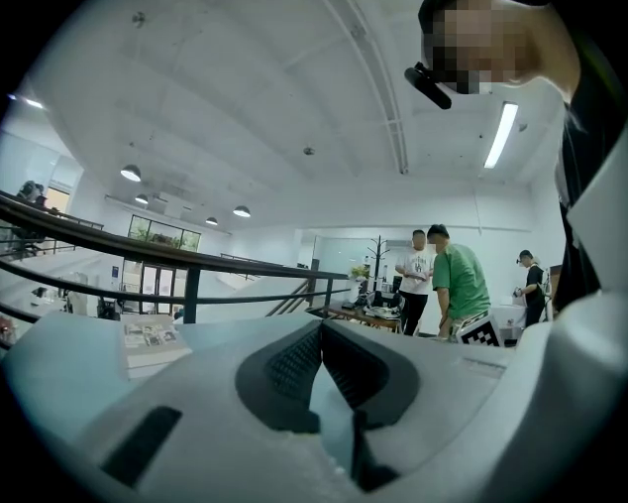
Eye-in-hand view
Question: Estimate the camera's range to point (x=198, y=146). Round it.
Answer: It's 279 cm away.

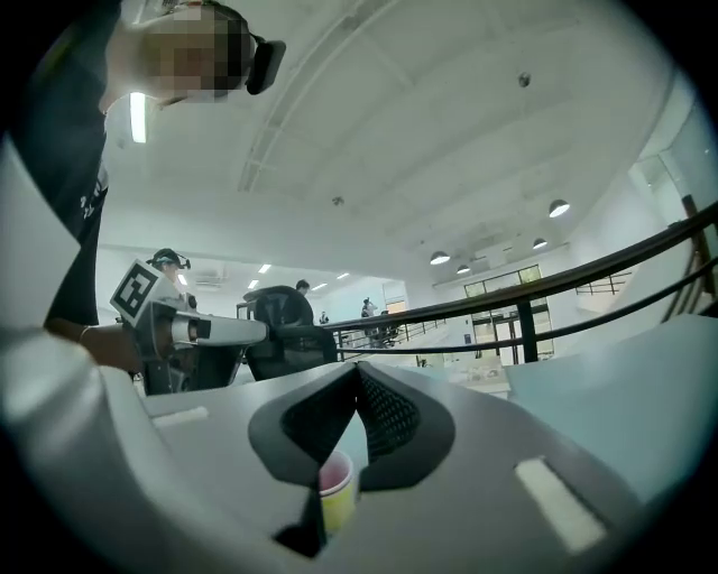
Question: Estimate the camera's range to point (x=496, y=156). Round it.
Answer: It's 242 cm away.

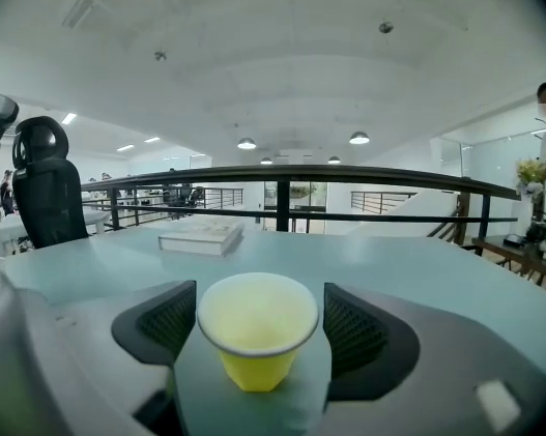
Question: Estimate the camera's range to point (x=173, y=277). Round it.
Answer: It's 23 cm away.

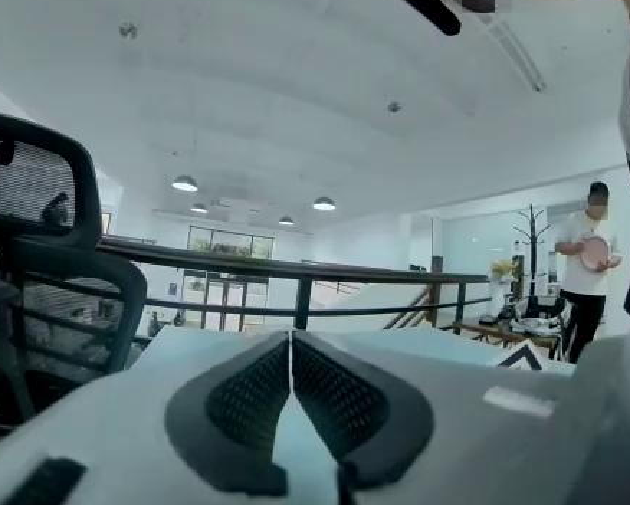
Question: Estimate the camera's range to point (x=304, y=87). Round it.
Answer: It's 274 cm away.

